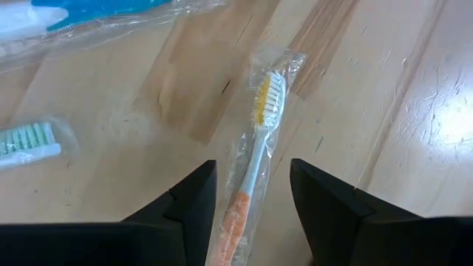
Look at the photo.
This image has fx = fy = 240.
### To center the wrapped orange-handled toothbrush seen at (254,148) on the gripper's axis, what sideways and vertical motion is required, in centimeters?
0.1 cm left, then 0.4 cm up

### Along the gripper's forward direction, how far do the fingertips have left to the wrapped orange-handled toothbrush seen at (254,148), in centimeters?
1.5 cm

